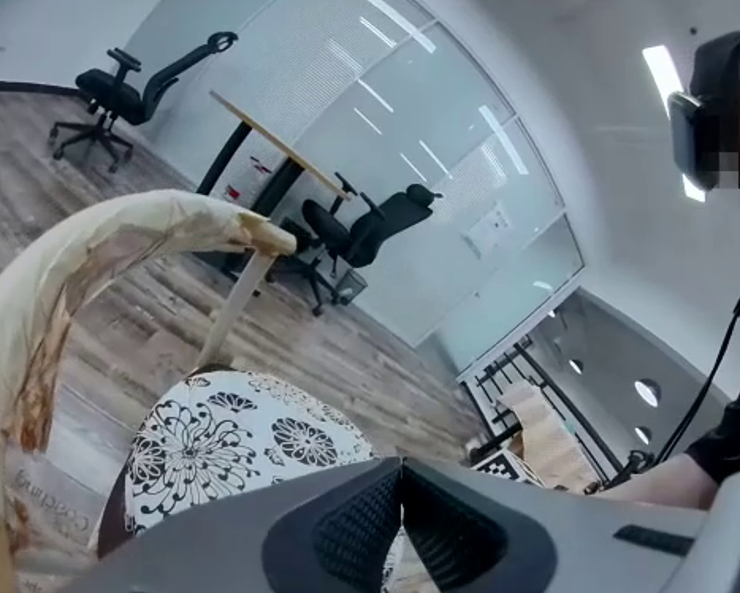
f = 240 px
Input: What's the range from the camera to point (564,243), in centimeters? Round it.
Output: 232 cm.
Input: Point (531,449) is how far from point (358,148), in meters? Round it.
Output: About 2.55 m.
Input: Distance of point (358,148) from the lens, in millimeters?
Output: Its depth is about 1899 mm.
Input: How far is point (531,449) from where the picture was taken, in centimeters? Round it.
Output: Looks like 107 cm.
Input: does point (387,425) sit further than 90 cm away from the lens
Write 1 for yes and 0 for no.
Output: 1
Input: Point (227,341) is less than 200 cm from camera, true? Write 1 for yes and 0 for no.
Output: 1
